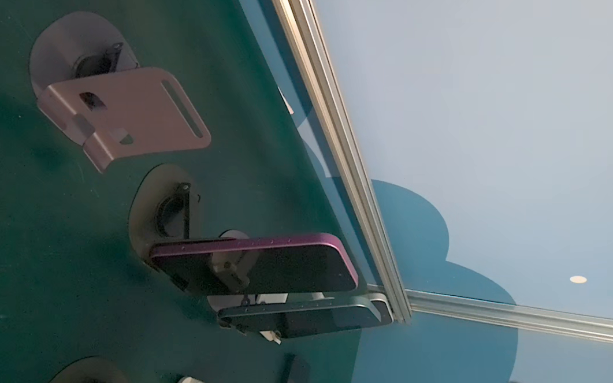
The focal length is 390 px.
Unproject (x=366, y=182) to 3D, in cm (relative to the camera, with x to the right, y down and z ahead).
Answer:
(8.7, -1.0, 56.7)

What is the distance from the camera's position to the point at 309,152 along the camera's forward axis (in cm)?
59.7

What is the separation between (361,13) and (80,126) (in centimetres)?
29.1

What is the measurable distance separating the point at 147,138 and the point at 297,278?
5.33 inches

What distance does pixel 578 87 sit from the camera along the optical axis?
1.316 feet

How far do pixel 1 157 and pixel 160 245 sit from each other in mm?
108

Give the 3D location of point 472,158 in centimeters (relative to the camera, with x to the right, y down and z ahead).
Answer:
(22.5, -4.1, 52.7)

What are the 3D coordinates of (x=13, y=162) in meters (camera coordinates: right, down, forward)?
(-0.171, -0.016, 0.225)

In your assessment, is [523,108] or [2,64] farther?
[523,108]

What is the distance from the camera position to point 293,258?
260 millimetres

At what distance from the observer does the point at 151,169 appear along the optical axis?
31.7cm

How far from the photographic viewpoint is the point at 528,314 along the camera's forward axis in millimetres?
812

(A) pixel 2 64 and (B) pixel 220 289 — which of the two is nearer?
(A) pixel 2 64

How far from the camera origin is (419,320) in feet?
2.962

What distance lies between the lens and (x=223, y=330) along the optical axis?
41.9cm

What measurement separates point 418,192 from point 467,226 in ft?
0.363

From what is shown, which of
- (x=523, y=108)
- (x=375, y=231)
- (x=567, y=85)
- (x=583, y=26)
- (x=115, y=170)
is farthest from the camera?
(x=375, y=231)

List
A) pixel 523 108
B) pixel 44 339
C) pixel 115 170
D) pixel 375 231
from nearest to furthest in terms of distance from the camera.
pixel 44 339, pixel 115 170, pixel 523 108, pixel 375 231

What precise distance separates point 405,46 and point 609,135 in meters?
0.247

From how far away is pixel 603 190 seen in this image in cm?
50.5

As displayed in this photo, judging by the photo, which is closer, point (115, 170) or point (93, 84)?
point (93, 84)

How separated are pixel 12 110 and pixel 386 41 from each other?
0.344 metres

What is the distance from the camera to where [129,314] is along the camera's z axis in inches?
12.02
